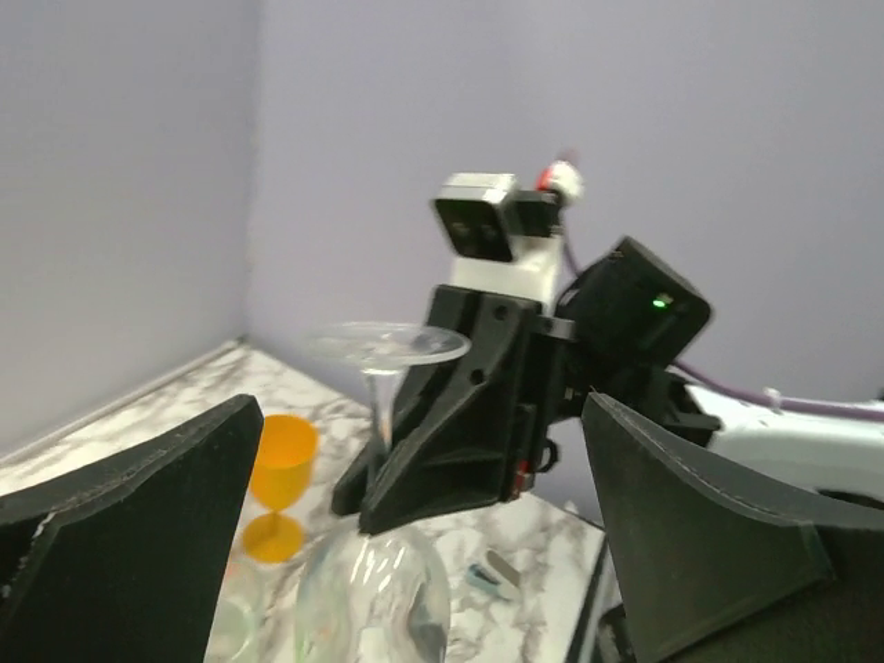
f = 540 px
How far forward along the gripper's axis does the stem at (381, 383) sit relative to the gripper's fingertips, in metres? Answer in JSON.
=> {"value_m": 0.041}
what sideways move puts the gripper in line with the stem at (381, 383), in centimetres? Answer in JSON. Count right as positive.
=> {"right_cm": -1.8}
